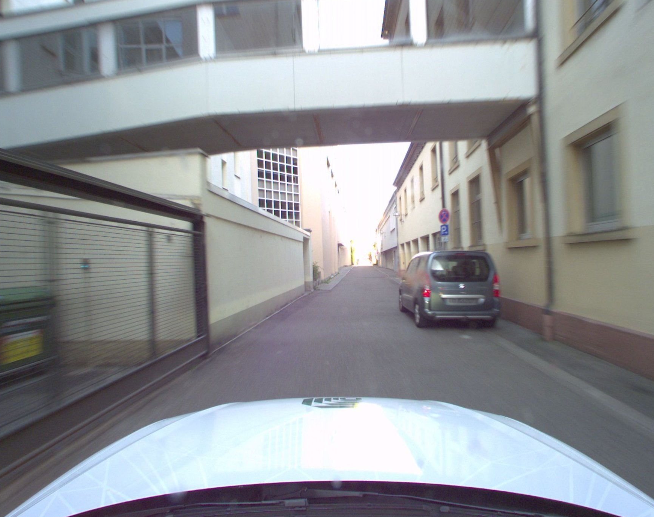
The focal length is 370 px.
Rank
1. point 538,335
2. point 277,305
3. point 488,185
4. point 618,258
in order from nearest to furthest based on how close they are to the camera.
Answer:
point 618,258 → point 538,335 → point 488,185 → point 277,305

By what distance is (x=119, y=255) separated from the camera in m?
6.32

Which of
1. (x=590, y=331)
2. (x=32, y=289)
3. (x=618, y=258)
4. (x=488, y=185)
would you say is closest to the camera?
(x=618, y=258)

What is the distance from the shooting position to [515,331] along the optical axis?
7591 mm

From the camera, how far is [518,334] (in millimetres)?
7265

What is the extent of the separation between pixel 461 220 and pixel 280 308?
6.84 meters

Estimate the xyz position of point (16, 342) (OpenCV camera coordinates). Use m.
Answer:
(-4.59, 1.22, 5.41)

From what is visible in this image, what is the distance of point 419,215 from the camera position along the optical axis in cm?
2144

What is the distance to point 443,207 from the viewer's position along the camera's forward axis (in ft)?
46.1

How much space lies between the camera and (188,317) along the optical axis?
20.3ft

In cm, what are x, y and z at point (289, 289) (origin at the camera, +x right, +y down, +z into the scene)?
(-135, 110, 1329)

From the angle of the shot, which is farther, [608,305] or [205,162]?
[205,162]

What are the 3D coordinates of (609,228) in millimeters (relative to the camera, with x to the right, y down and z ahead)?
(3865, -399, 4993)

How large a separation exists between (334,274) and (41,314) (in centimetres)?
2880

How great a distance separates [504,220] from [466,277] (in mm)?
2030

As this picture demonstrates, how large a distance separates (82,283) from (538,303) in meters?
8.56

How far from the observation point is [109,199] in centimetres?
383

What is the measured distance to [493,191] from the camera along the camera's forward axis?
9.19m

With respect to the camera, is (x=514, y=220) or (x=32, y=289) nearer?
(x=32, y=289)

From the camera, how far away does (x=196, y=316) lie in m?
6.04

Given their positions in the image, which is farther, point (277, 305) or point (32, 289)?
point (277, 305)

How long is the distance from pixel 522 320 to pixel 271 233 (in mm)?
7003

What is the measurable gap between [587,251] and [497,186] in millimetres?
3781
